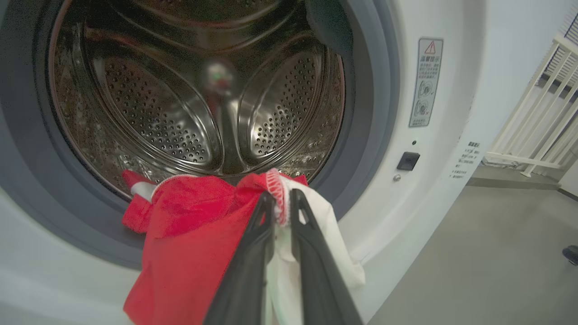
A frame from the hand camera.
### From where the camera stands, is the point at x=420, y=113 or the point at x=510, y=179 closer?
The point at x=420, y=113.

### camera to the point at x=67, y=244 distance pls
Use cm. Roughly is fine.
About 20 centimeters.

### what's the real distance the point at x=423, y=195 to the point at x=380, y=244
Use cm. Roughly is fine.
About 9 centimeters.

